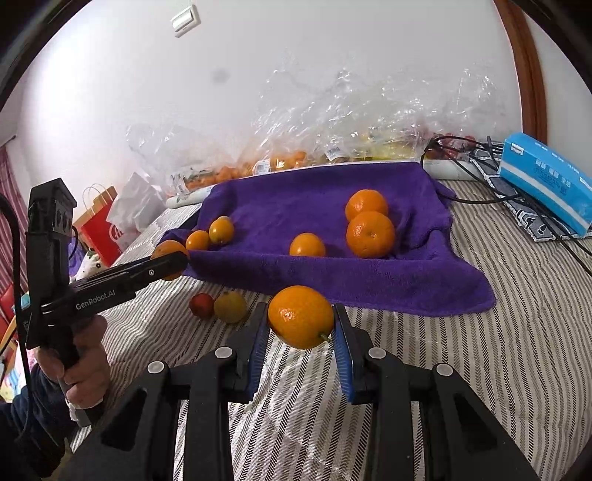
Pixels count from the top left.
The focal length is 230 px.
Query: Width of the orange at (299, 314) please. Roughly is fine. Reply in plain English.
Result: Best guess: 0.03 meters.
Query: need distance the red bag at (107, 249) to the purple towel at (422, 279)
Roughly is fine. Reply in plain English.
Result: roughly 0.97 meters
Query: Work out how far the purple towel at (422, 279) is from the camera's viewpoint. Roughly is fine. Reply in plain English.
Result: Roughly 0.14 meters.
